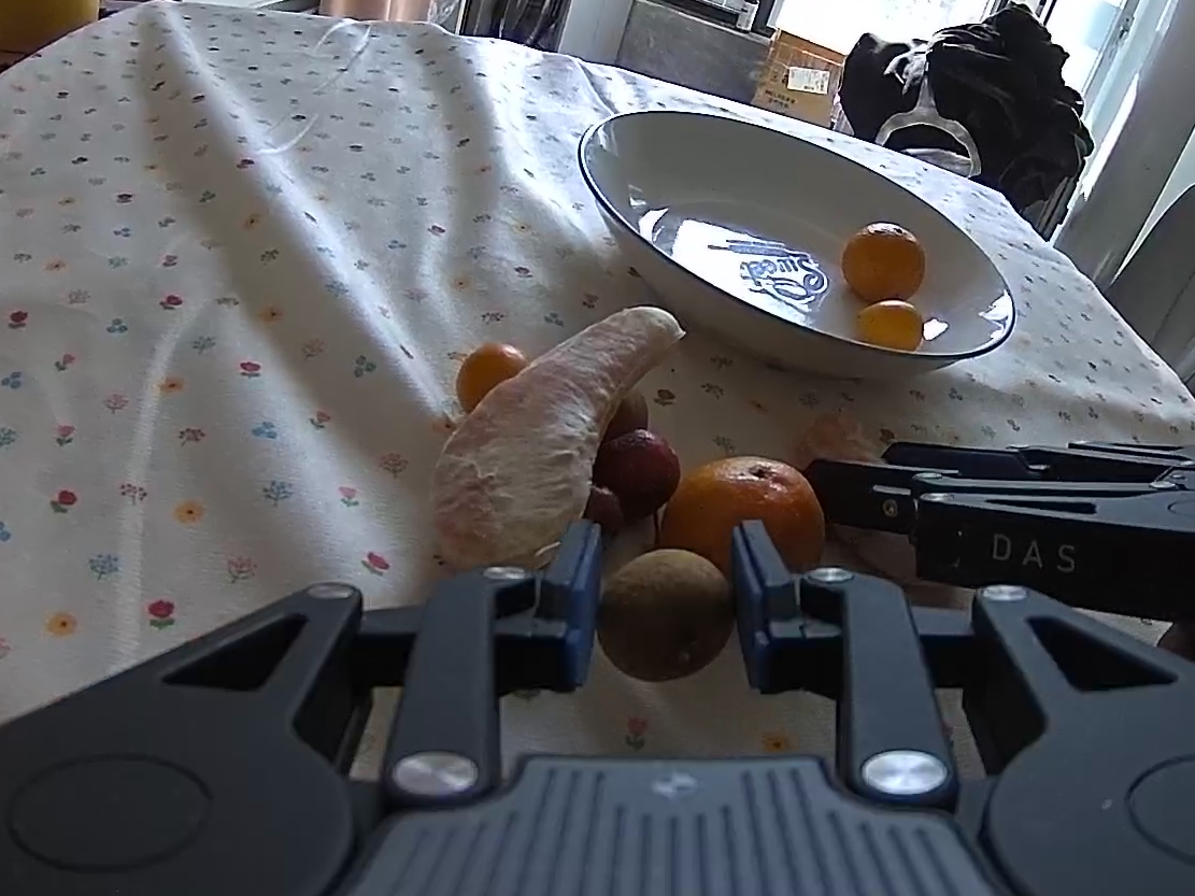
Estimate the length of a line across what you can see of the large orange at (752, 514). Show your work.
Physical span ≈ 4.1 cm
Opposite edges: (661, 522), (822, 509)
Apparent span = √((822 − 661)² + (522 − 509)²) = 162 px
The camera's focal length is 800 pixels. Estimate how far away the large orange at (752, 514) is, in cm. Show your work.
Distance = focal length × physical span / apparent span = 800 × 4.1 / 162 = 20.2 cm
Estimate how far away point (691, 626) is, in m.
0.125
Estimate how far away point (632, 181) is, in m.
0.364
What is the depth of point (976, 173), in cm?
121.3
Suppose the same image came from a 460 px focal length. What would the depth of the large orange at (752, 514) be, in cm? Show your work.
Distance = focal length × physical span / apparent span = 460 × 4.1 / 162 = 11.6 cm
